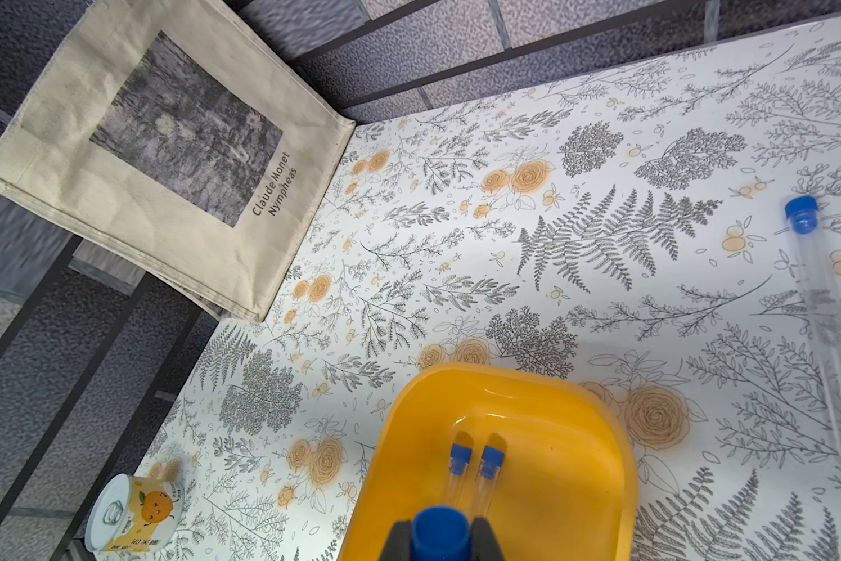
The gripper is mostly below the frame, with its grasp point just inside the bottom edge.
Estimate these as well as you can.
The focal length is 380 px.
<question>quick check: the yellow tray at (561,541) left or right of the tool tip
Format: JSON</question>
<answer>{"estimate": "right"}</answer>
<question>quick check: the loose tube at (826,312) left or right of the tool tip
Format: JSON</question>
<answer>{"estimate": "right"}</answer>
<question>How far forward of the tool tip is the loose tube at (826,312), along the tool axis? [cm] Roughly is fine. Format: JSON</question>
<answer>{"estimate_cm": 14}</answer>
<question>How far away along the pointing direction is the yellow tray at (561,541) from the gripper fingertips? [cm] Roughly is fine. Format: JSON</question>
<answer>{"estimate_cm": 10}</answer>
